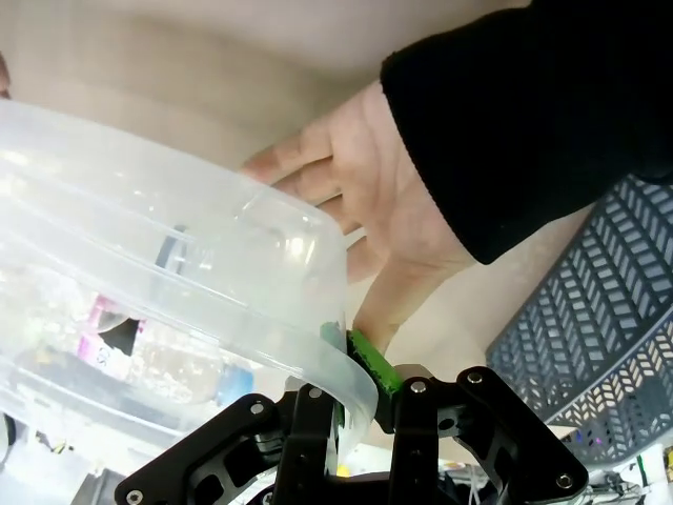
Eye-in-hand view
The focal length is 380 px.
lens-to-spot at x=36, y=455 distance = 29.4 inches
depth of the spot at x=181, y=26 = 7.8 inches
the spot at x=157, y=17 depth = 7.6 inches
